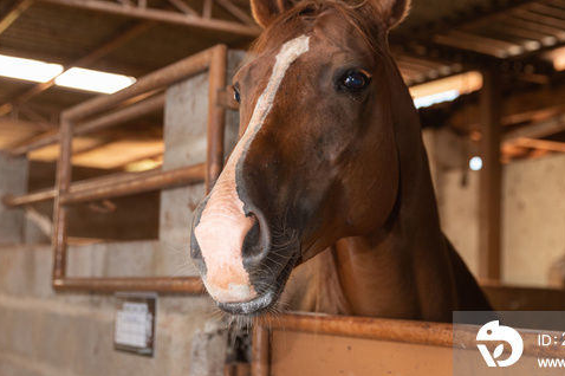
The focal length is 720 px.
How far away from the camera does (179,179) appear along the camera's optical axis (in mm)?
2282

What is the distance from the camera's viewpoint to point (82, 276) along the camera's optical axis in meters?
3.12

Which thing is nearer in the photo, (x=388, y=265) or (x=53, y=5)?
(x=388, y=265)

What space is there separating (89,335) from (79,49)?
7.81 m

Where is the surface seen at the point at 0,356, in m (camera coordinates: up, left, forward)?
(-0.93, 1.56, 3.96)

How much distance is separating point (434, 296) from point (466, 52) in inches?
299

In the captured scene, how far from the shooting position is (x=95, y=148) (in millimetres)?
15744

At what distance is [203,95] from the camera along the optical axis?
2365mm

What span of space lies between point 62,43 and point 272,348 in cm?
868

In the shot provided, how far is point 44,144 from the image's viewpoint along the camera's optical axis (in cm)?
379

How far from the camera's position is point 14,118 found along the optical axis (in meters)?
13.1

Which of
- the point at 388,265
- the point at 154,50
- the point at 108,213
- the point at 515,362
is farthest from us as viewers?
the point at 154,50

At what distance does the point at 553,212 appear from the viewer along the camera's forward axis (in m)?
9.76

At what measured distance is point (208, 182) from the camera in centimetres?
211

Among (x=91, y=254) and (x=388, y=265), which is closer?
(x=388, y=265)

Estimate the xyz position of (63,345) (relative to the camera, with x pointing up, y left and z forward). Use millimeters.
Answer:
(-706, 981, 3212)

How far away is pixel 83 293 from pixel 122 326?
1.45 feet

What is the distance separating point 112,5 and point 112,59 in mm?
3101

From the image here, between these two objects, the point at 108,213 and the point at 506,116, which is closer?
the point at 108,213

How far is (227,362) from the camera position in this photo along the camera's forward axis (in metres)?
2.15

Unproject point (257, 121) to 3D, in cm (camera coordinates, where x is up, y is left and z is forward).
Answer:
(14, 5, 150)

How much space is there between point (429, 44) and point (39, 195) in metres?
6.41

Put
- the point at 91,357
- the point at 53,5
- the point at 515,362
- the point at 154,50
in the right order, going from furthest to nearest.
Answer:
the point at 154,50
the point at 53,5
the point at 91,357
the point at 515,362
